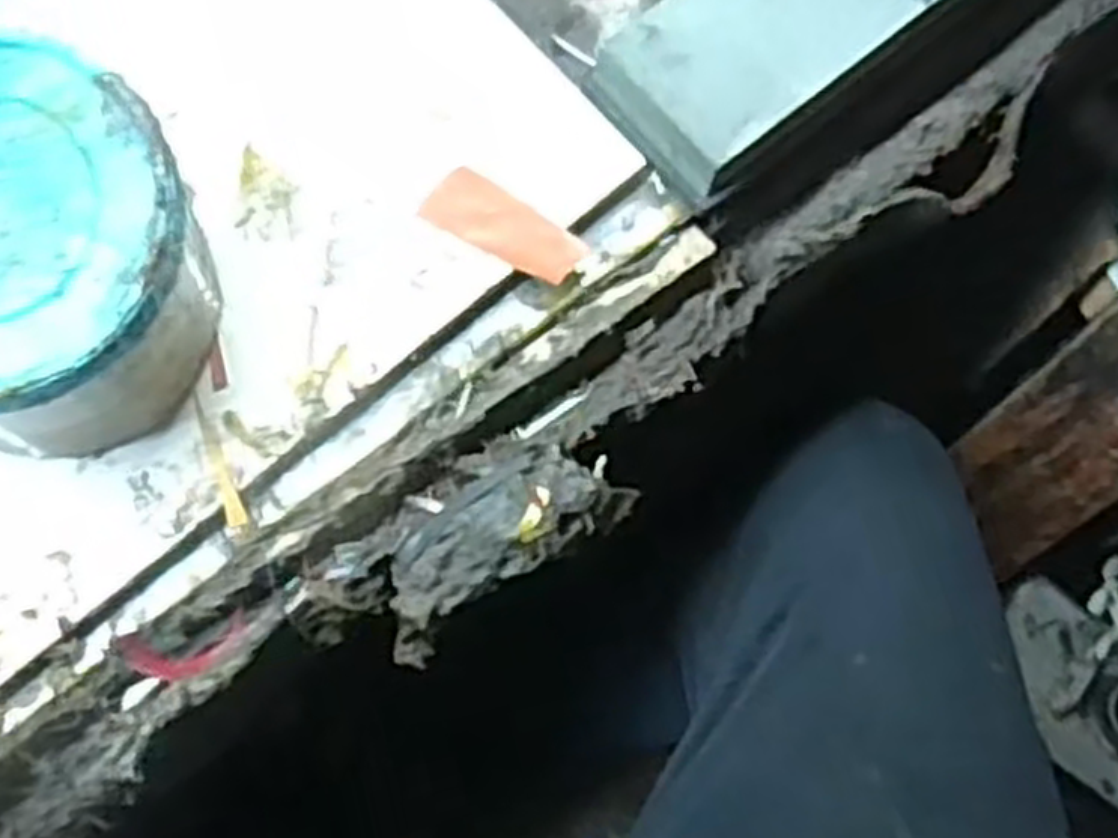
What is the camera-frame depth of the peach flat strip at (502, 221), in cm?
40.0
